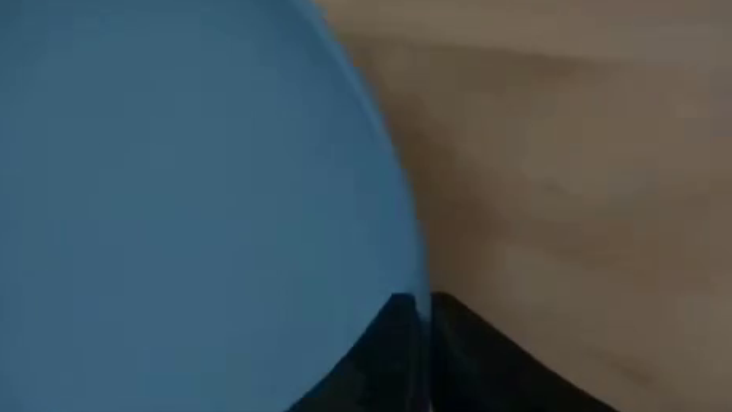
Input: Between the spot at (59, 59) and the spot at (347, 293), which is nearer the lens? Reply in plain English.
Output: It looks like the spot at (347, 293) is nearer.
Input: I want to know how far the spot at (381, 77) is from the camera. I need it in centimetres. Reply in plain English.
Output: Looks like 13.7 cm.
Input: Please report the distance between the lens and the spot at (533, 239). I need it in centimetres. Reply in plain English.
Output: Roughly 11.2 cm from the viewpoint.
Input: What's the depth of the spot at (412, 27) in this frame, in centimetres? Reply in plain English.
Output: It's about 13.5 cm away.
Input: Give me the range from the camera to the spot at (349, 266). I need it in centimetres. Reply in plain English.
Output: Close to 11.8 cm.
